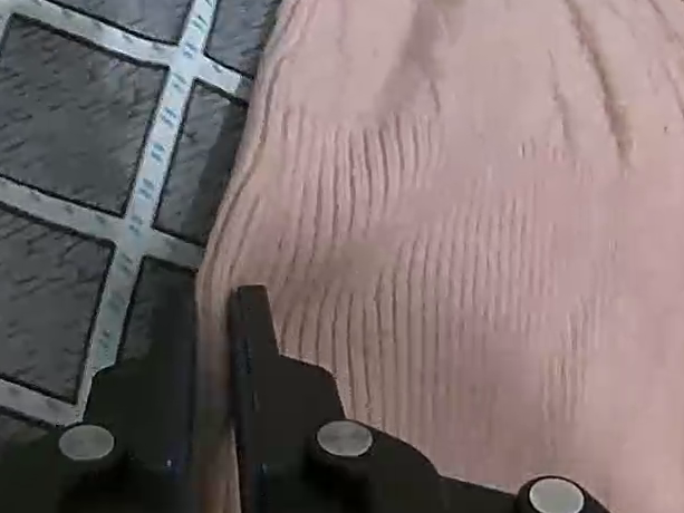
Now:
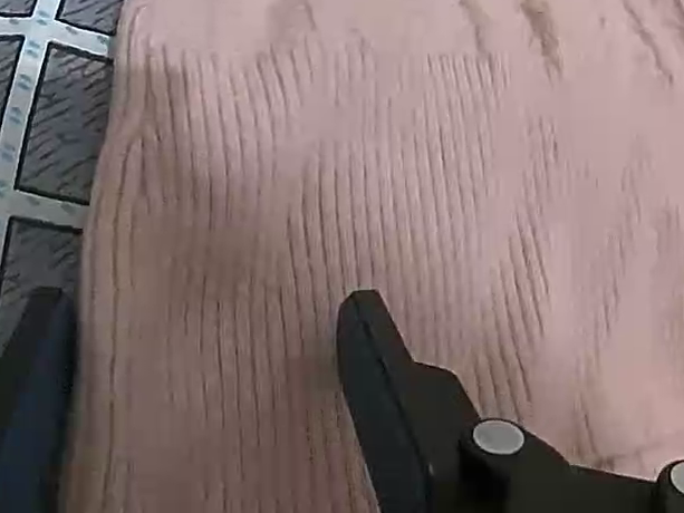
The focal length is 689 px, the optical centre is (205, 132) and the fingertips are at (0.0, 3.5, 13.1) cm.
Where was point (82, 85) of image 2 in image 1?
[222, 128]
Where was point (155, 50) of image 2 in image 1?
[294, 106]
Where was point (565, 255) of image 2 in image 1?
[605, 343]
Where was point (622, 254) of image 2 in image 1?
[650, 346]
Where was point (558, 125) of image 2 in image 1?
[619, 222]
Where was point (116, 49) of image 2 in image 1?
[254, 95]
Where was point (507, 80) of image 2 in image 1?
[584, 176]
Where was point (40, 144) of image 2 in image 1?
[180, 184]
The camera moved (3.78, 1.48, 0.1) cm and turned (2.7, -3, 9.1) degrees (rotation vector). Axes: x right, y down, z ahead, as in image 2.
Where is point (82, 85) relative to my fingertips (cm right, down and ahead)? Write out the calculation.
Match in image 1: (222, 128)
Lens distortion: small
Corrected for the turn = (222, 128) rotated by (-2.7, 3, -9.1) degrees = (260, 155)
Shift in x = 260 − 82 = 178 px
Pixels from centre = 260 − 205 = 55 px
Depth = (focal length × move right − pixels from centre × move ahead) / shift = (689 × 3.78 − 55 × 0.1) / 178 = (2604.42 − 5.5) / 178 = 2598.92 / 178 = 14.6 cm
Right of the camera = (x − centre x) × depth / focal length = (82 − 205) × 14.6 / 689 = -2.6 cm
Down from the camera = (y − centre y) × depth / focal length = (85 − 132) × 14.6 / 689 = -1.0 cm
Offset = (right, down, depth) − fingertips = (-2.6, -1.0, 14.6) − (0.0, 3.5, 13.1) = (-2.6, -4.5, 1.5) cm
Between the fingers? no
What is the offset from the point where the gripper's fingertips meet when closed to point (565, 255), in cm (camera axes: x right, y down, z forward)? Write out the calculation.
Match in image 1: (605, 343)
Lens distortion: too large to triangulate
Depth ≈ 13.6 cm
Right of the camera ≈ 8.0 cm
Down from the camera ≈ 2.7 cm
Offset = (right, down, depth) − fingertips = (8.0, 2.7, 13.6) − (0.0, 3.5, 13.1) = (8.0, -0.8, 0.5) cm
Between the fingers? no
